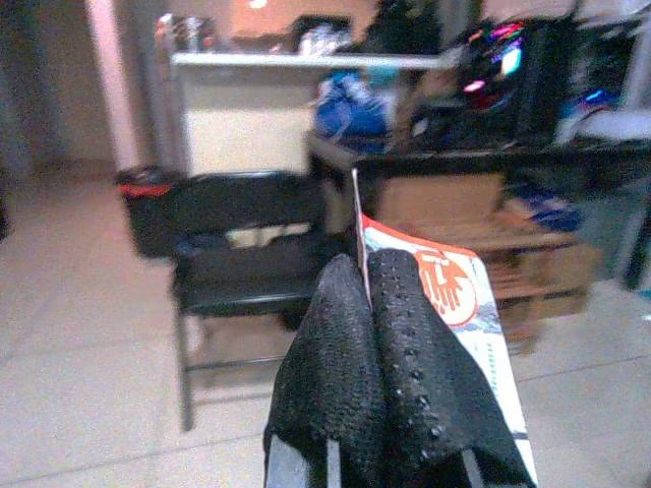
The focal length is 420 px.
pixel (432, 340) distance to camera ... 3in
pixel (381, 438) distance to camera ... 2in
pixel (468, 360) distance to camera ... 3in
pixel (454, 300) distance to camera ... 5in
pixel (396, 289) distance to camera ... 3in
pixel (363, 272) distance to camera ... 4in
